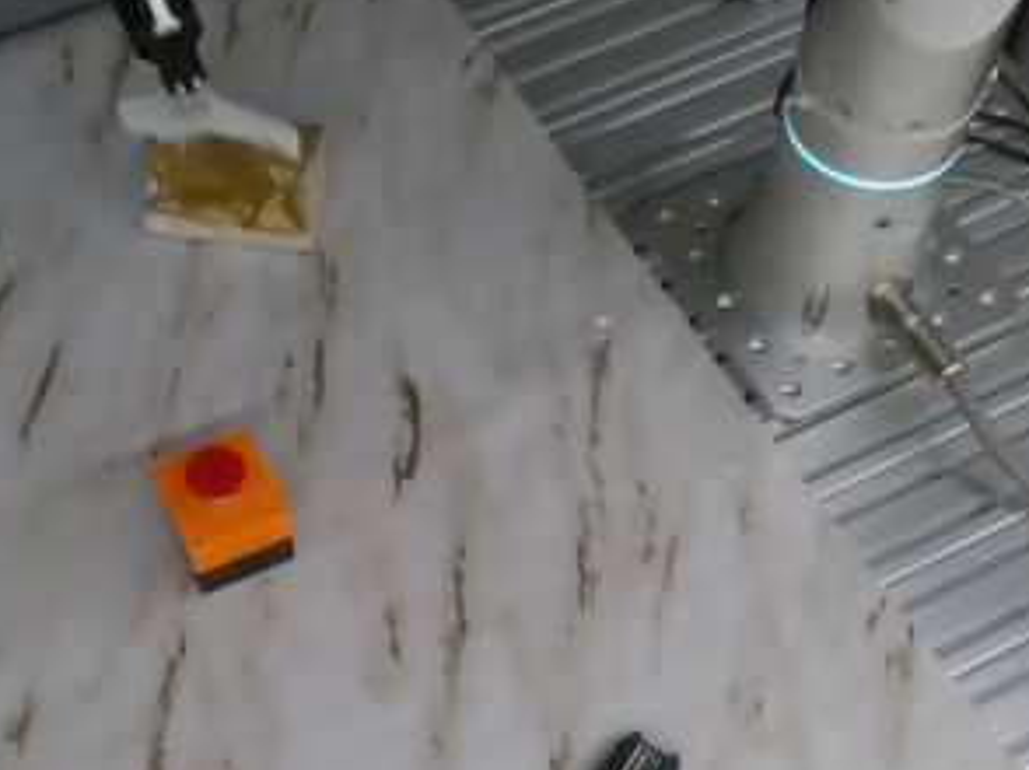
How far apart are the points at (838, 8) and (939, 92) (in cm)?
8.4
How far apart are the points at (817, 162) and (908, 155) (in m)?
0.06
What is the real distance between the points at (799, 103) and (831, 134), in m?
0.03
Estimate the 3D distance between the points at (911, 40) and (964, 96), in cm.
7.7
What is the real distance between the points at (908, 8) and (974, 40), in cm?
5.8
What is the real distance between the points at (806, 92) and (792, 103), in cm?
2.6
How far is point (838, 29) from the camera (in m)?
1.01
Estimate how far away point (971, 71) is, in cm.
101.5
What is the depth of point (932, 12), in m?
0.96
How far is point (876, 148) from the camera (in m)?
1.06
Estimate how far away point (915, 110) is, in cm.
103.0
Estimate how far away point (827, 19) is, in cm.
101.7
